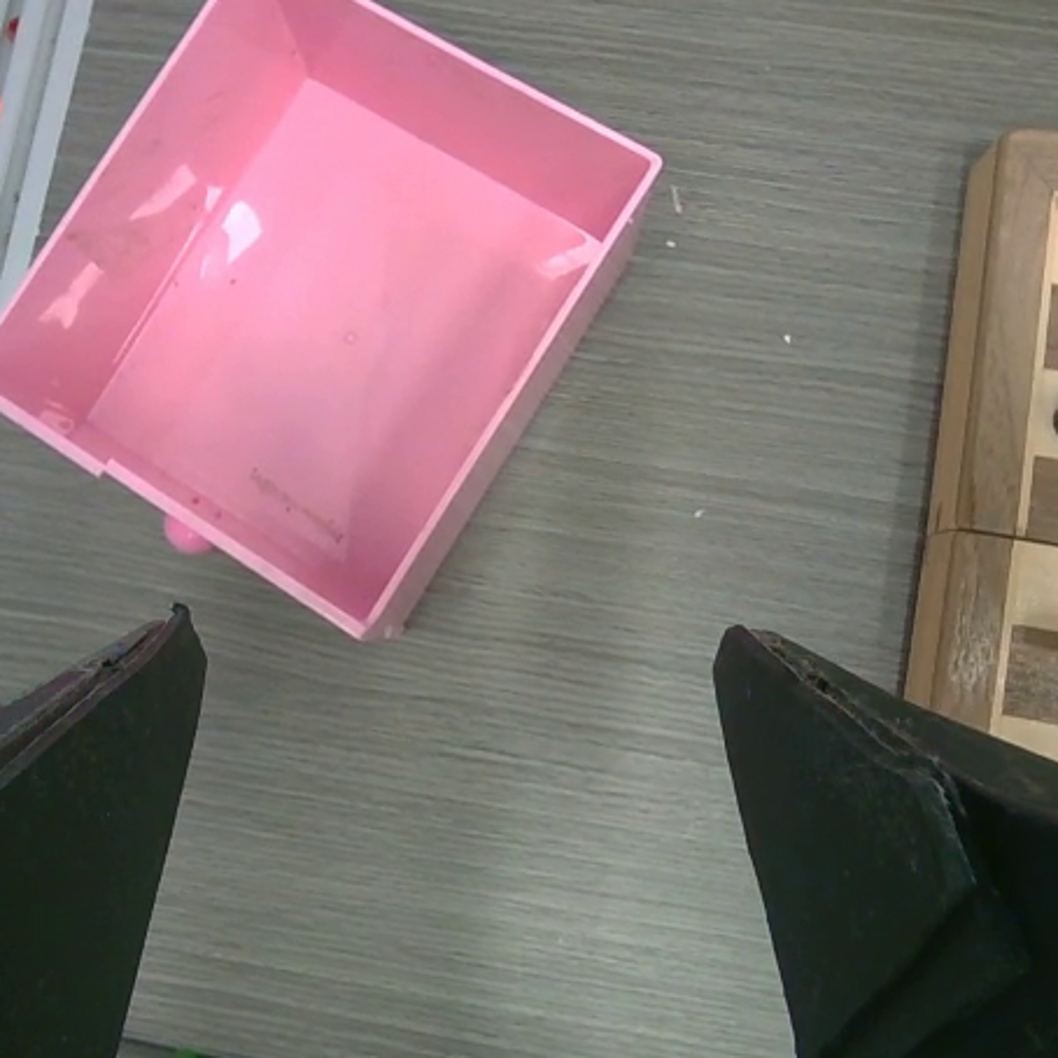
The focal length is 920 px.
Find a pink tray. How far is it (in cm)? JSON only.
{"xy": [339, 252], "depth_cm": 34.1}
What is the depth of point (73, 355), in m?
0.312
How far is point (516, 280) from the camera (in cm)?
33.6
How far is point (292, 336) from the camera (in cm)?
33.9
